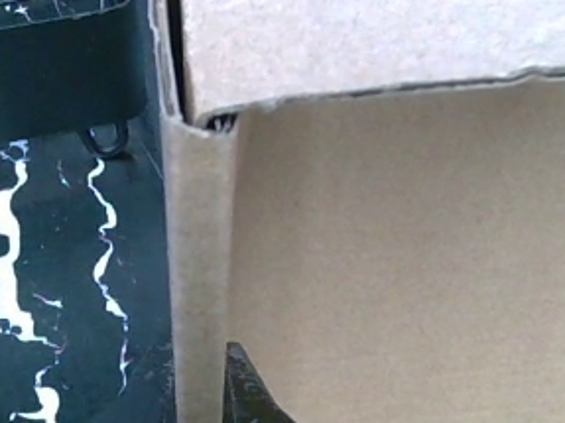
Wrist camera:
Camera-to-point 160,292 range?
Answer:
About 26.1 cm.
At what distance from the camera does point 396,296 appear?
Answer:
About 16.1 cm.
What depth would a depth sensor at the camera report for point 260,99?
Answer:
About 7.2 cm.
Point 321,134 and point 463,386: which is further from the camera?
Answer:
Point 463,386.
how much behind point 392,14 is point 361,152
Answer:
About 6.0 cm.
